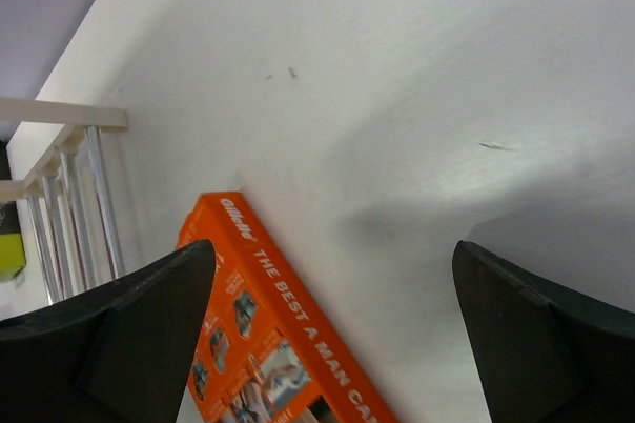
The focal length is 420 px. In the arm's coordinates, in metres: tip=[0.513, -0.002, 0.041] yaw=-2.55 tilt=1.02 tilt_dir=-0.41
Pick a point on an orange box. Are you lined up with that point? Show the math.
Orange box: pixel (277, 379)
Spot straight below the gripper: (379, 232)
Offset right in the picture ≈ -0.038 m
Offset up in the picture ≈ -0.069 m
Picture right, in the arm's axes = (cos(yaw), sin(yaw)) = (cos(-2.55), sin(-2.55)) = (-0.830, -0.558)
Picture up, in the arm's axes = (-sin(yaw), cos(yaw)) = (0.558, -0.830)
Move = offset right × picture right + offset up × picture up = -0.038 × (-0.830, -0.558) + (-0.069) × (0.558, -0.830) = (-0.007, 0.078) m
New position = tip + move = (0.513, -0.002) + (-0.007, 0.078) = (0.506, 0.076) m
Length of the move = √((-0.007)² + 0.078²) = 0.078 m
Lined up (within 0.02 m)? 0.078 ≥ 0.02, so no
